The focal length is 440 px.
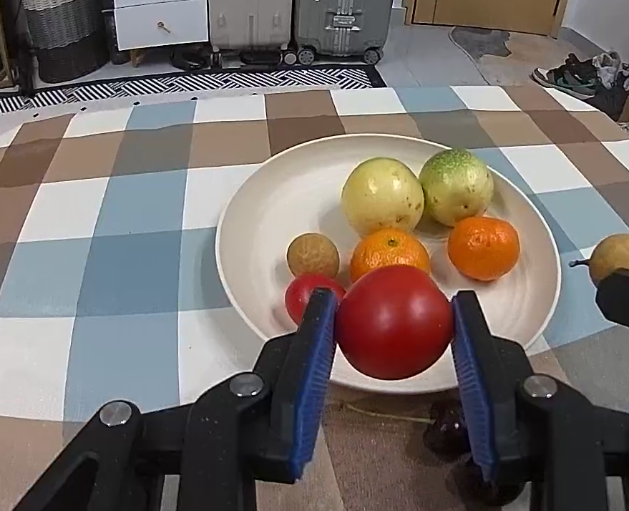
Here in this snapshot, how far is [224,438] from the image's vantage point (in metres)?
0.07

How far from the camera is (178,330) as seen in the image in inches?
10.50

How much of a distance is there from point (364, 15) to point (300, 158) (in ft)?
4.74

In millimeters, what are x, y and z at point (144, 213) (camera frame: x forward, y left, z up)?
(335, 137, 29)

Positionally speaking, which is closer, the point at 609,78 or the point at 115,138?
the point at 115,138

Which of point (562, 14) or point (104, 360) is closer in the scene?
point (104, 360)

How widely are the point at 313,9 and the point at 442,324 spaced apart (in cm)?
162.7

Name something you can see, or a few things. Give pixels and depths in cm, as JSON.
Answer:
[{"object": "brown round fruit", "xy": [622, 258], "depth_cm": 12.9}, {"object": "checked cloth", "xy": [69, 240], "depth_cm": 31.1}, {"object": "cream plate", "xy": [255, 233], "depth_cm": 31.0}, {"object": "large red tomato", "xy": [395, 323], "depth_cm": 11.5}, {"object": "small brown fruit", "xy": [313, 256], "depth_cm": 26.6}]

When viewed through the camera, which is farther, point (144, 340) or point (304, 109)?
point (304, 109)

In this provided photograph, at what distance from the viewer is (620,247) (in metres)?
0.13

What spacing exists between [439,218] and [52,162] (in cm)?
36.4

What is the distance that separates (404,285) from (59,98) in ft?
5.75

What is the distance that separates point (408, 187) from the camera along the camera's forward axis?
0.28 m

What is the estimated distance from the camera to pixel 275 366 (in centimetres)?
9.7

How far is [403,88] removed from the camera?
1.605 feet

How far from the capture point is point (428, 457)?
213mm

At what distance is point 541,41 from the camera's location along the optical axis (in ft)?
7.59

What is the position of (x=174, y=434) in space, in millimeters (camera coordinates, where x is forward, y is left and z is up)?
(80, 29, -36)
